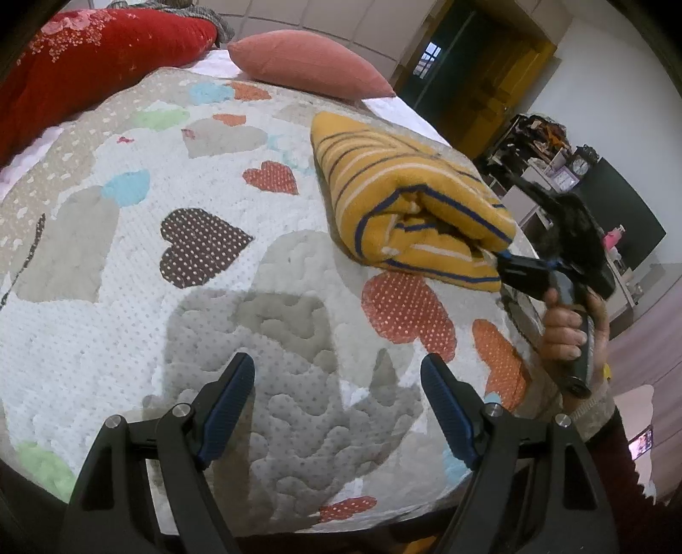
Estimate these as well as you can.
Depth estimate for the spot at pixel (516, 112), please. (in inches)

About 67.1 inches.

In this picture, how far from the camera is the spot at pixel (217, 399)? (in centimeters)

About 7.6 centimeters.

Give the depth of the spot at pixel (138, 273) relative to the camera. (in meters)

About 0.127 meters.

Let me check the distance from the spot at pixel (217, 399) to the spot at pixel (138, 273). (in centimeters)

About 10.8 centimeters.

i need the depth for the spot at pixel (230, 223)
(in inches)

About 7.2 inches.

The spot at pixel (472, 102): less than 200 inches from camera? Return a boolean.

True

